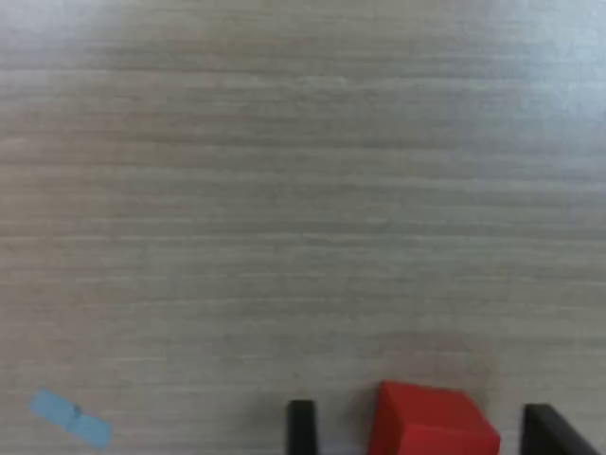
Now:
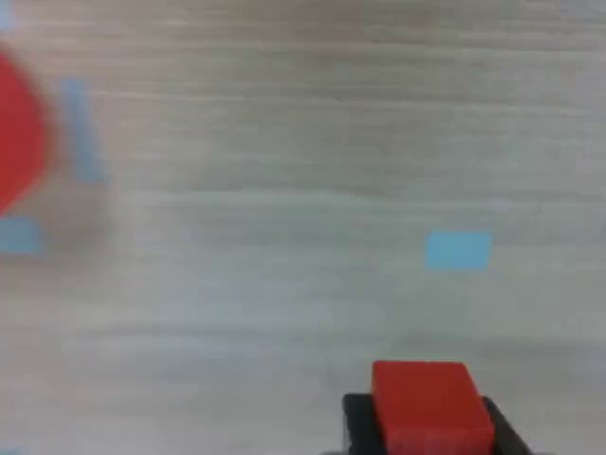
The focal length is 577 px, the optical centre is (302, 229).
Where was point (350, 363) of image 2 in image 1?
out of view
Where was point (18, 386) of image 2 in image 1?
out of view
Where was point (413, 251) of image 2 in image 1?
out of view
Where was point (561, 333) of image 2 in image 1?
out of view
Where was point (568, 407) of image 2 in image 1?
out of view
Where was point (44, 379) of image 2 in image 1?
out of view
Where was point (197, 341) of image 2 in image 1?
out of view
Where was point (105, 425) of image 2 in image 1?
out of view
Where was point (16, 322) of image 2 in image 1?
out of view
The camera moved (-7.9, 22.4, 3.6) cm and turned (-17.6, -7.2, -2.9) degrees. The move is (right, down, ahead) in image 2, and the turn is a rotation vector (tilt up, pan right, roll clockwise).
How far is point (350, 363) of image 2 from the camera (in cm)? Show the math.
Same point in image 1: out of view, so can't triangulate
Estimated depth ≈ 29.1 cm
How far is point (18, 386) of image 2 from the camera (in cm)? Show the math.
Same point in image 1: out of view, so can't triangulate
Estimated depth ≈ 30.9 cm
